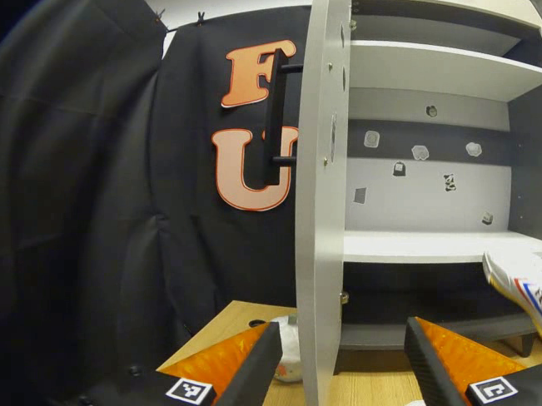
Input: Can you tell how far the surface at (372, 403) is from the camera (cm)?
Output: 34 cm.
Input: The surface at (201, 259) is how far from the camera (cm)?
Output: 90 cm.
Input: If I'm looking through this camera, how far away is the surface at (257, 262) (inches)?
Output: 33 in.
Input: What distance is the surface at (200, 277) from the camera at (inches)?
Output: 35 in.
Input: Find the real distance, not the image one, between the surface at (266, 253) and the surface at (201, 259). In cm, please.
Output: 25 cm.
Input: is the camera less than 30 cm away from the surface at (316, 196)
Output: Yes.
